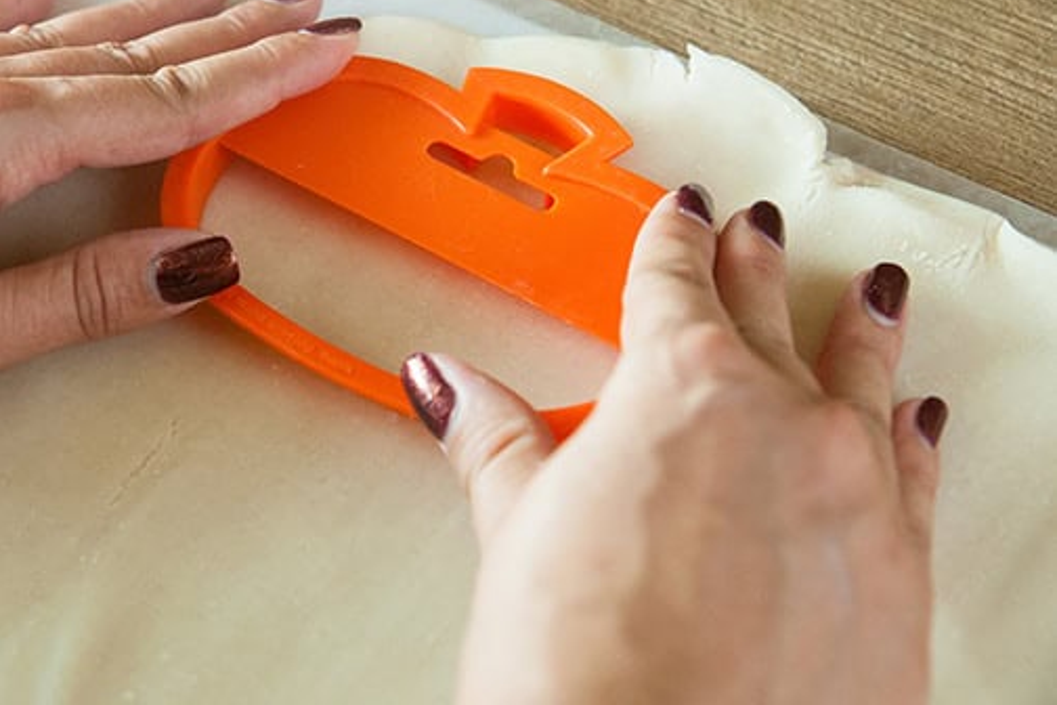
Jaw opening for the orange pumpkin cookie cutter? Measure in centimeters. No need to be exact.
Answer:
9 cm
